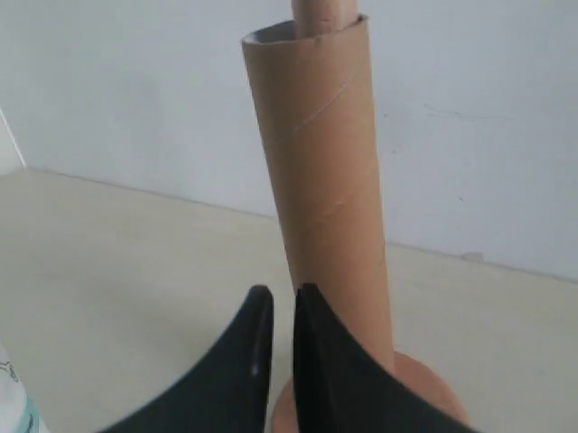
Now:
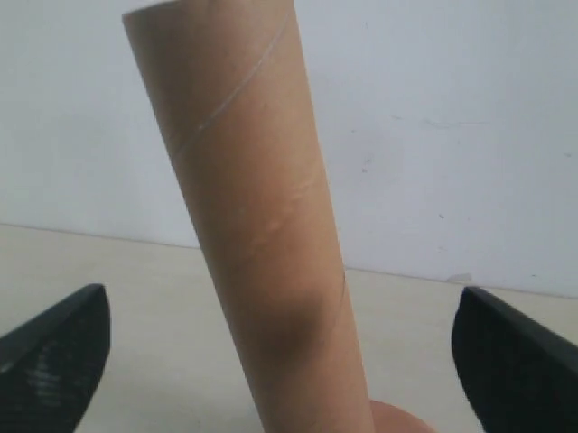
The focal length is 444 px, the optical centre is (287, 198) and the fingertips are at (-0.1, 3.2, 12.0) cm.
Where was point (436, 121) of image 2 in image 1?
[460, 113]
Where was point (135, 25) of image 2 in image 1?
[255, 53]
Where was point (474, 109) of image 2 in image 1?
[496, 106]
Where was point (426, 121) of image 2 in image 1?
[452, 112]
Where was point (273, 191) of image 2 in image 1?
[342, 174]
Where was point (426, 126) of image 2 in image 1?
[452, 117]
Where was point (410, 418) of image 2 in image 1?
[423, 367]
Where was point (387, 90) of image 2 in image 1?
[420, 82]
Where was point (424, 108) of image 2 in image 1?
[452, 101]
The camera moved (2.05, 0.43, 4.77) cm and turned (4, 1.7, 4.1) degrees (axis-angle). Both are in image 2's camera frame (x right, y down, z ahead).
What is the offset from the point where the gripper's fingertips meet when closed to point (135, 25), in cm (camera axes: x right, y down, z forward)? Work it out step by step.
Same point in image 1: (255, 53)
Lens distortion: small
Without the rotation = (255, 53) rotated by (-4, -1.7, -4.1) degrees = (233, 89)
Parallax in x = 233 − 135 = 98 px
Pixels from centre = 233 − 287 = -54 px
Depth = (focal length × move right − pixels from centre × move ahead) / parallax = (444 × 2.05 − (-54) × 4.77) / 98 = (910.2 − (-257.58)) / 98 = 1167.78 / 98 = 11.9 cm
Right of the camera = (x − centre x) × depth / focal length = (135 − 287) × 11.9 / 444 = -4.1 cm
Down from the camera = (y − centre y) × depth / focal length = (25 − 198) × 11.9 / 444 = -4.6 cm
Offset = (right, down, depth) − fingertips = (-4.1, -4.6, 11.9) − (-0.1, 3.2, 12.0) = (-4.0, -7.8, -0.1) cm
If I closed now, would that point be between the fingertips? no
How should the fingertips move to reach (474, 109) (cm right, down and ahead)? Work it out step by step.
Same point in image 1: (496, 106)
Lens distortion: small
Without the rotation = (496, 106) rotated by (-4, -1.7, -4.1) degrees = (472, 125)
Parallax in y = 125 − 109 = 16 px
Pixels from centre = 125 − 198 = -73 px
Depth = (focal length × move down − pixels from centre × move ahead) / parallax = (444 × 0.43 − (-73) × 4.77) / 16 = (190.92 − (-348.21)) / 16 = 539.13 / 16 = 33.7 cm
Right of the camera ≈ 14.0 cm
Down from the camera ≈ -6.7 cm
Offset = (right, down, depth) − fingertips = (14.0, -6.7, 33.7) − (-0.1, 3.2, 12.0) = (14.1, -9.9, 21.7) cm
If I closed now, would that point be between the fingertips? no
